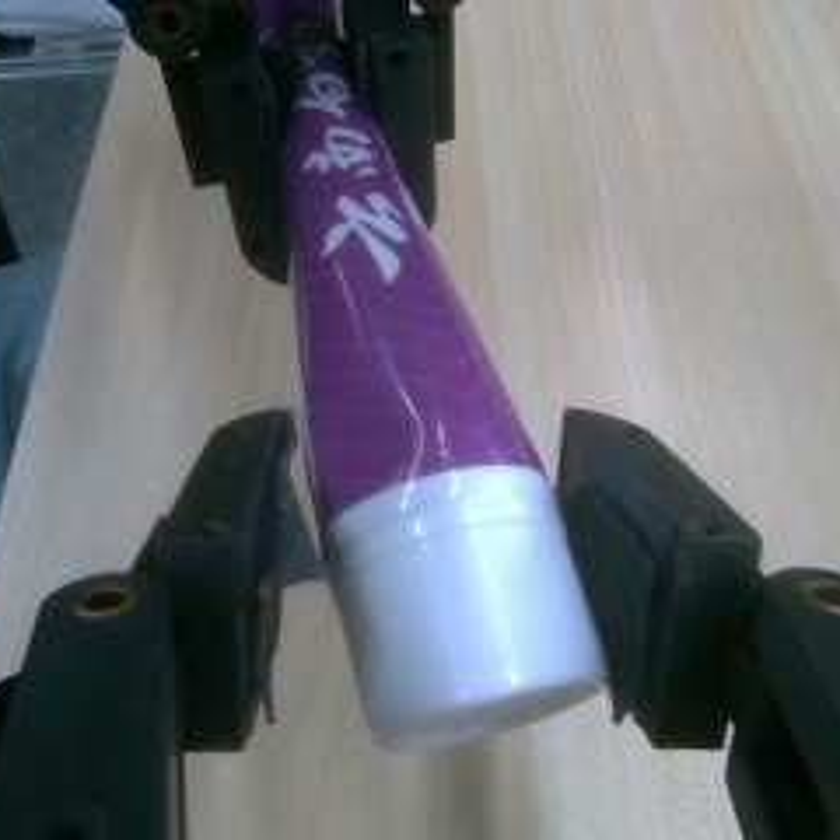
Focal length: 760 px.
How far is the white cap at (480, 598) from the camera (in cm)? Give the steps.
Actual size: about 2.1 cm
Opposite edges: (346, 641), (573, 569)
Size in the image = sqrt((573 - 346)^2 + (641 - 569)^2) = 238 px
Distance from the camera = focal length * actual size / size in the image = 760 * 2.1 / 238 = 6.7 cm
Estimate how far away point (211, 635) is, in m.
0.068
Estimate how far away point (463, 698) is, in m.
0.071
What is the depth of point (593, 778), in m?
0.131
